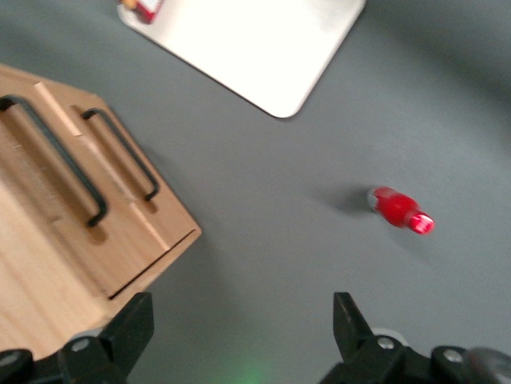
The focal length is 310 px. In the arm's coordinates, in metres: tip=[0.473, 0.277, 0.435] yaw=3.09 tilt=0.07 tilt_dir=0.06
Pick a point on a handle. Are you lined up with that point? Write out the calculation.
Handle: pixel (9, 100)
Spot straight below the gripper: (272, 187)
Offset right in the picture ≈ -0.271 m
Offset up in the picture ≈ 0.133 m
Picture right, in the arm's axes = (cos(yaw), sin(yaw)) = (cos(3.09), sin(3.09)) = (-0.999, 0.052)
Picture up, in the arm's axes = (-sin(yaw), cos(yaw)) = (-0.052, -0.999)
Move = offset right · picture right + offset up · picture up = -0.271 · (-0.999, 0.052) + 0.133 · (-0.052, -0.999) = (0.264, -0.147) m
Target = tip + move = (0.473, 0.277) + (0.264, -0.147) = (0.737, 0.130) m
Distance to move = √(0.264² + (-0.147)²) = 0.302 m
Lined up (within 0.02 m)? 0.302 ≥ 0.02, so no
